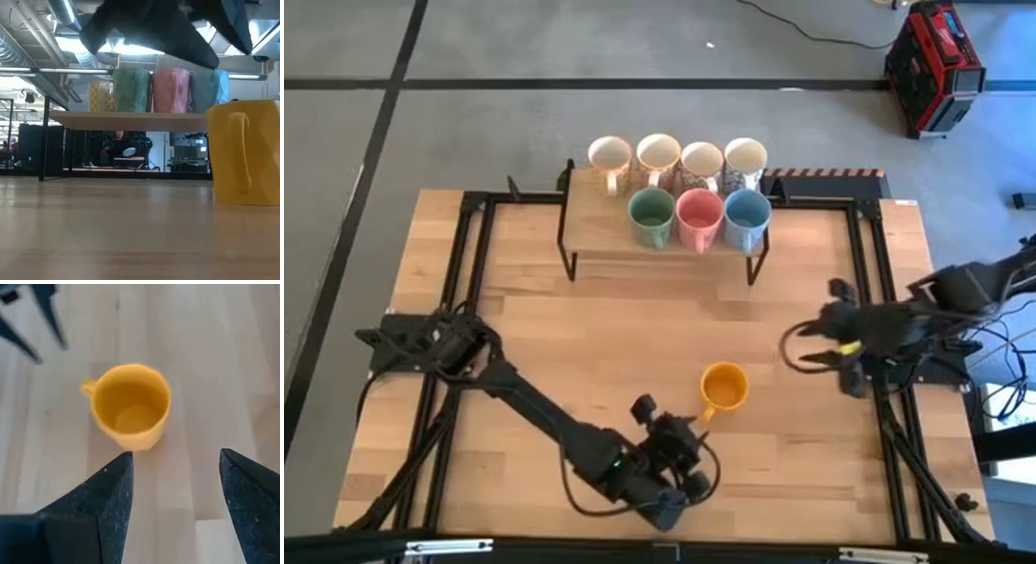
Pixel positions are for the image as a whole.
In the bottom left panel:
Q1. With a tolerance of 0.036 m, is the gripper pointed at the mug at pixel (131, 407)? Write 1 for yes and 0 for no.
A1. 0

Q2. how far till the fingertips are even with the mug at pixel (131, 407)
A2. 10.4 in

